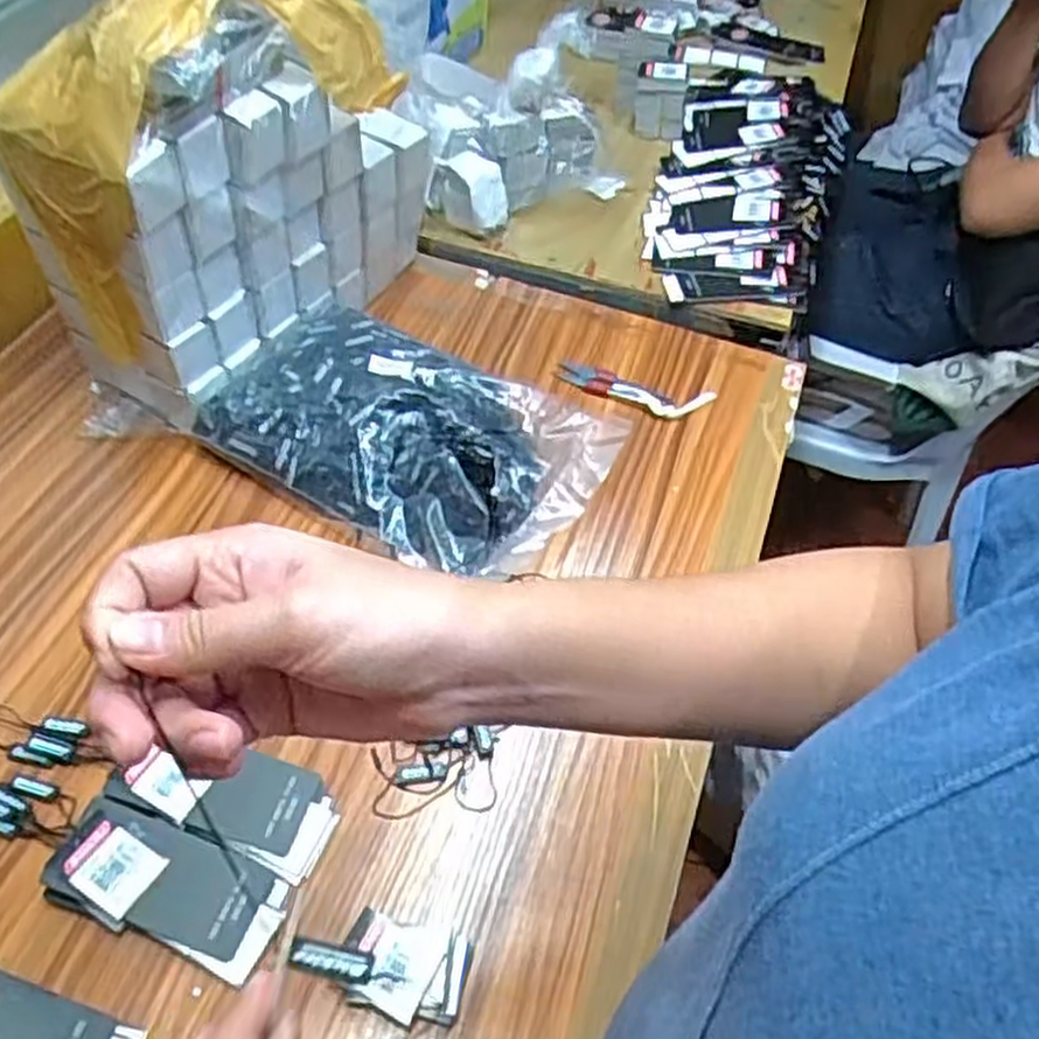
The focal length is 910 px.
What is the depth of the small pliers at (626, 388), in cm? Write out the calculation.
Opposite edges: (557, 372), (710, 404)
Real size parallel to the image plane ≈ 12.9 cm
Size in pixels = √((710 − 557)² + (404 − 372)²) = 156 px
Depth = focal length × real size ÷ size in pixels = 910 × 12.9 ÷ 156 = 75.2 cm
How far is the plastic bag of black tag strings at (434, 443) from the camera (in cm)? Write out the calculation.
Opposite edges: (231, 375), (576, 519)
Real size parallel to the image plane ≈ 27.3 cm
Size in pixels = √((576 − 231)² + (519 − 375)²) = 374 px
Depth = focal length × real size ÷ size in pixels = 910 × 27.3 ÷ 374 = 66.4 cm
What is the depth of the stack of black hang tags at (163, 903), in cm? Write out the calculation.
Opposite edges: (61, 844), (271, 940)
Real size parallel to the image plane ≈ 12.1 cm
Size in pixels = √((271 − 61)² + (940 − 844)²) = 231 px
Depth = focal length × real size ÷ size in pixels = 910 × 12.1 ÷ 231 = 47.7 cm
